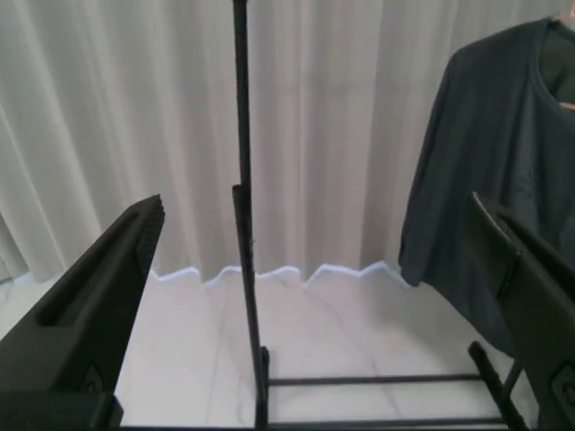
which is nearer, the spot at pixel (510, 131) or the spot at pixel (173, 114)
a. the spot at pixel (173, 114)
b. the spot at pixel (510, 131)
b. the spot at pixel (510, 131)
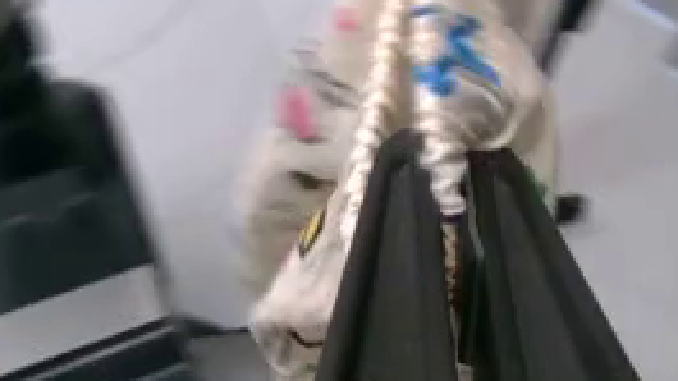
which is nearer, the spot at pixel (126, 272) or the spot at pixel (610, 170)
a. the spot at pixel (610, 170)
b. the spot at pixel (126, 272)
b. the spot at pixel (126, 272)
